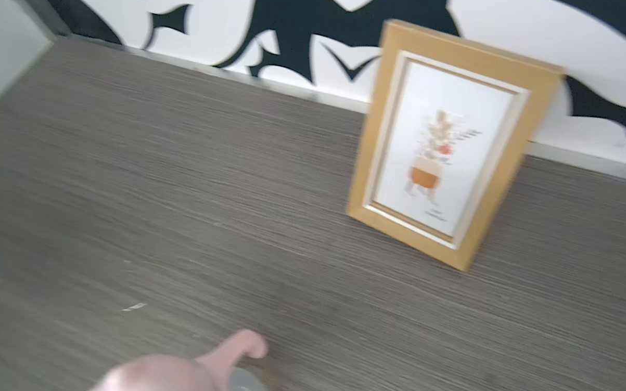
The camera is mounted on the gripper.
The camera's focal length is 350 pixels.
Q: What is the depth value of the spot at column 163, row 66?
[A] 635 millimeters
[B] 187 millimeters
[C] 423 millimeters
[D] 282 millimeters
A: A
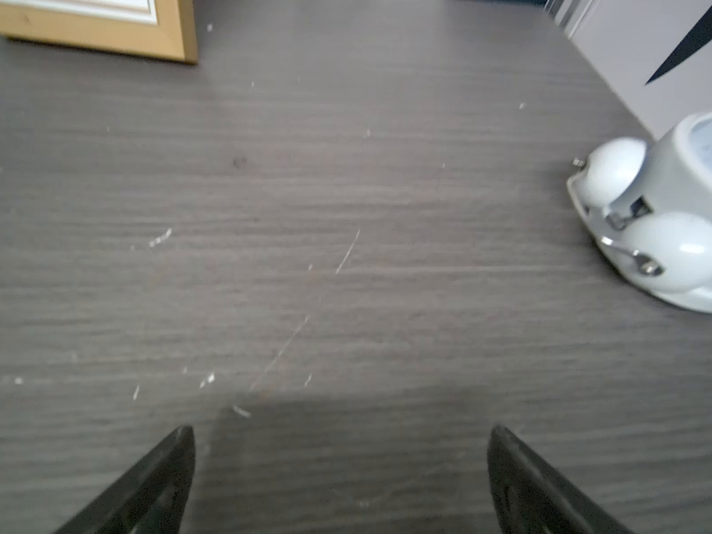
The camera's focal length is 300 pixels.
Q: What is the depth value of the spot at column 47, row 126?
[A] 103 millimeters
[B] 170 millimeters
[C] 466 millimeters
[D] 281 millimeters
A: B
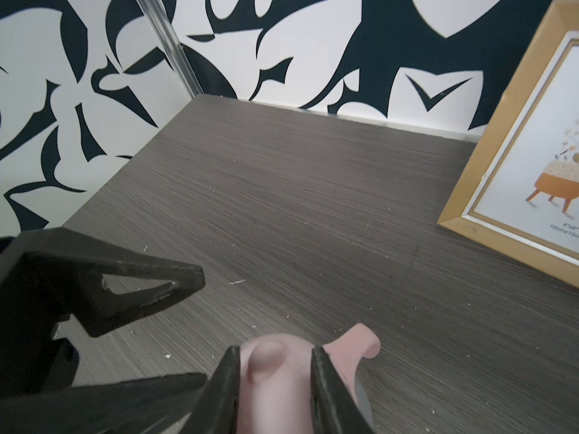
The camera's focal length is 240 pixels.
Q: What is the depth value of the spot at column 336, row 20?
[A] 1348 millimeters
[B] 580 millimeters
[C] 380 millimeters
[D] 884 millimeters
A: C
